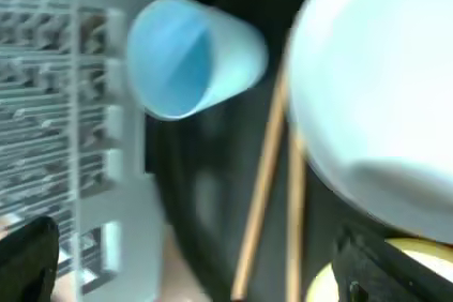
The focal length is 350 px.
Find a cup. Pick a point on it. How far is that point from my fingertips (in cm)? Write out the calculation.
Where the fingertips would meet: at (192, 235), depth ≈ 9.5 cm
Cup: at (197, 50), depth ≈ 26.6 cm
Ahead = object depth - fingertip depth = 26.6 - 9.5 = 17.1 cm
Right of the fingertips ≈ 0.4 cm
Down from the fingertips ≈ -7.8 cm
Total distance = √(ahead² + right² + down²) = √(17.1² + 0.4² + (-7.8)²) = 18.8 cm
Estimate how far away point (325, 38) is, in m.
0.24
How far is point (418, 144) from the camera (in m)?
0.21
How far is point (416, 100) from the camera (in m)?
0.21
